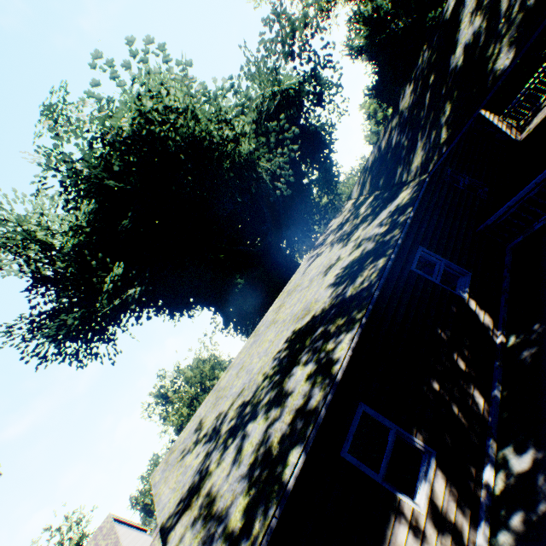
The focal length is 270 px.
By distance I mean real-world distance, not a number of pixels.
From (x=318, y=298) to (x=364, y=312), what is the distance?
2678mm

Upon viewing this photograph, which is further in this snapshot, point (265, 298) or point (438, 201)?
point (265, 298)

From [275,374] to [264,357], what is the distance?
1.65 metres

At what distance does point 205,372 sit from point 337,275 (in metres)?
46.1

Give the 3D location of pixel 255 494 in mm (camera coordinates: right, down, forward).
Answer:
(-241, 3047, 3758)

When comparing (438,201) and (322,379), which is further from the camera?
(438,201)

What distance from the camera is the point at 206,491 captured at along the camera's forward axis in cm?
491

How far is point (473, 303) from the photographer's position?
722 centimetres

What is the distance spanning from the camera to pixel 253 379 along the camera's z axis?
23.4ft

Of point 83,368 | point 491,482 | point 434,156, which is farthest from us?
point 83,368

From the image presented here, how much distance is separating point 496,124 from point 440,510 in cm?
1681

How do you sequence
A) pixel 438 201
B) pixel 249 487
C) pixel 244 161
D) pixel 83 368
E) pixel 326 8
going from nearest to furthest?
1. pixel 249 487
2. pixel 438 201
3. pixel 244 161
4. pixel 83 368
5. pixel 326 8

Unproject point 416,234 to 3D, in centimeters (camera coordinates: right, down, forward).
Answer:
(439, -119, 834)

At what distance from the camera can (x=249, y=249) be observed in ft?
69.4

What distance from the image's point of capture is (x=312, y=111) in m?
19.3

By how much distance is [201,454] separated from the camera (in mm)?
6312

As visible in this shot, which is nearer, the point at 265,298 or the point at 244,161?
the point at 244,161

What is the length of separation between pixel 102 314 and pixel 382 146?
1629 cm

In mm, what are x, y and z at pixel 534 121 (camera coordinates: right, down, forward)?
(12122, -7020, 12656)

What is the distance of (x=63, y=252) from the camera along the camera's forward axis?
1680 centimetres

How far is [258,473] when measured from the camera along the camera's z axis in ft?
13.3

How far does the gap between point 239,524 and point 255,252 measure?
1902 centimetres

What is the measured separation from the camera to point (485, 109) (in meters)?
17.4
